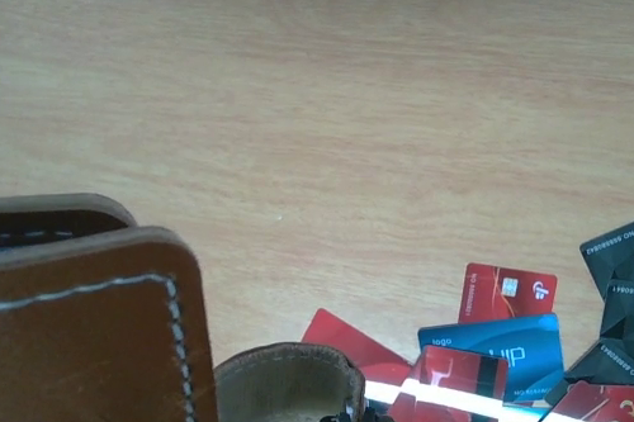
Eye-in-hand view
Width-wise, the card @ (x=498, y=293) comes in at 3.1cm.
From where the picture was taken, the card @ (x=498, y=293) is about 30.6cm away.
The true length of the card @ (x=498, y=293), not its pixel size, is 5.3cm.
